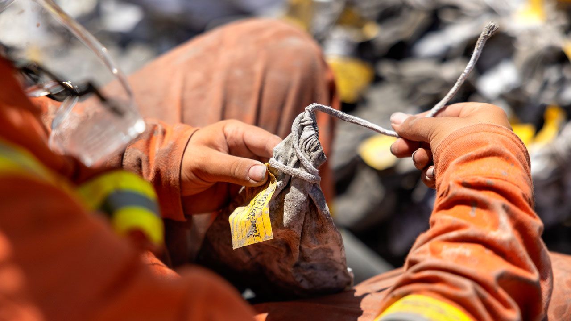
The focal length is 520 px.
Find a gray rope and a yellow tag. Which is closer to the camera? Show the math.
Gray rope: pixel (367, 124), depth ≈ 51.7 cm
Yellow tag: pixel (253, 218), depth ≈ 46.3 cm
Depths: 46.3 < 51.7
Closer: yellow tag
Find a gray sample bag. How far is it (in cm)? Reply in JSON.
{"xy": [291, 228], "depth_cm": 46.1}
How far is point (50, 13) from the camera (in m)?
0.495
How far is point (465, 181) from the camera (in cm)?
41.5
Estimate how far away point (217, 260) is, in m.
0.578
